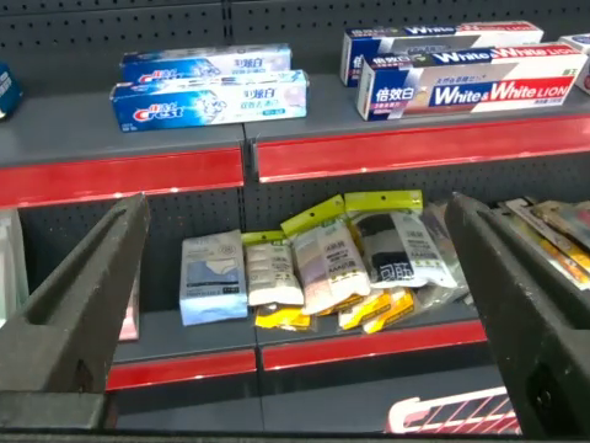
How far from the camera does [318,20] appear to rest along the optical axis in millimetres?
631

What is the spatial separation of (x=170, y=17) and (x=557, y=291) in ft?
2.097

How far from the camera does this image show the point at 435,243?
0.789 m

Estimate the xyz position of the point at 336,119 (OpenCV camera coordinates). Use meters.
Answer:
(0.041, -0.108, 0.435)

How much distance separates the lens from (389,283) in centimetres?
69.7

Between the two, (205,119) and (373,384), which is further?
(373,384)

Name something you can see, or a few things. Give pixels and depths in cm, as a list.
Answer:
- light blue boxes (210, 101): 41.1 cm

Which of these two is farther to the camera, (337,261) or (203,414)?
(203,414)

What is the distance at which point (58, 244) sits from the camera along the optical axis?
2.680ft

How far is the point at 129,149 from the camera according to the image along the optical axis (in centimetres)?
38.8

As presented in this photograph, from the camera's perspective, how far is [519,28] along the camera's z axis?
1.647 ft

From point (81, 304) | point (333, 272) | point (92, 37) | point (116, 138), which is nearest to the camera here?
point (81, 304)

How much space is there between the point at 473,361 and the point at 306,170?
0.810m

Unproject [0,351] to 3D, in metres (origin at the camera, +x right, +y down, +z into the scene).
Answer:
(-0.052, 0.023, 0.066)

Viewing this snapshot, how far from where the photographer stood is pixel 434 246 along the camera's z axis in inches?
30.40

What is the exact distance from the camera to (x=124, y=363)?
0.670m

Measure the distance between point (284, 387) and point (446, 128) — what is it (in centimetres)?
73.0

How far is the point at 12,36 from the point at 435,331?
2.767ft
